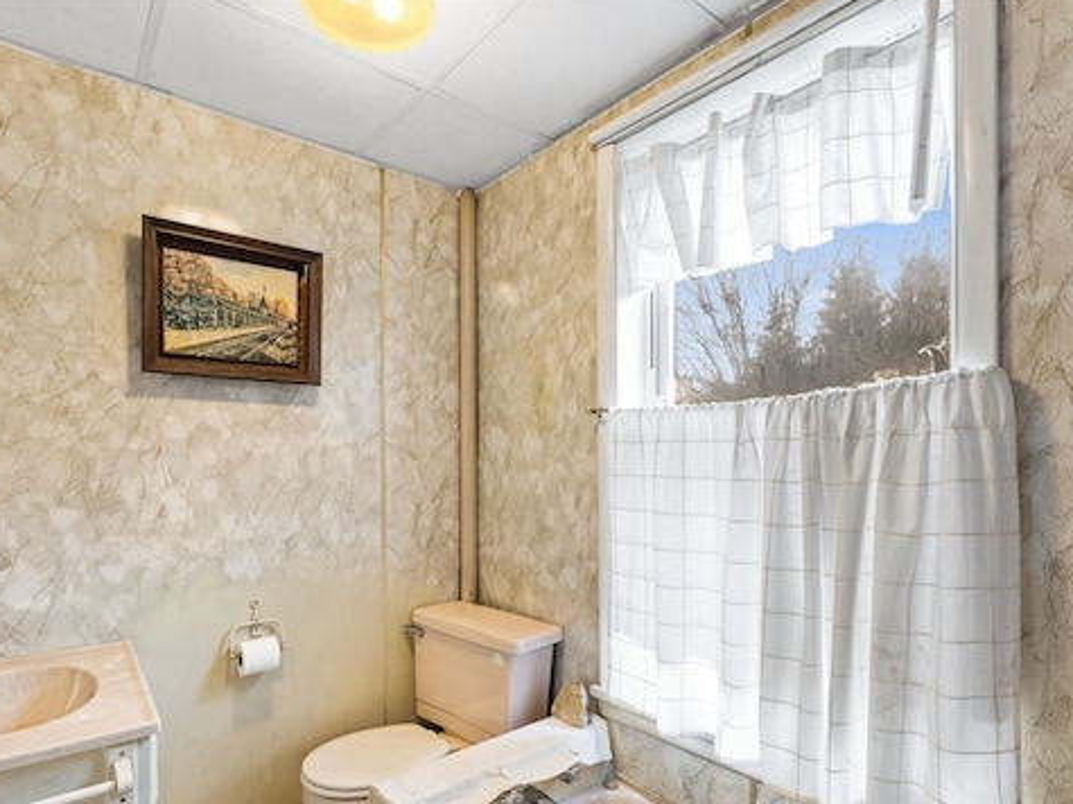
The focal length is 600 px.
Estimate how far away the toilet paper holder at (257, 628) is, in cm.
194.8
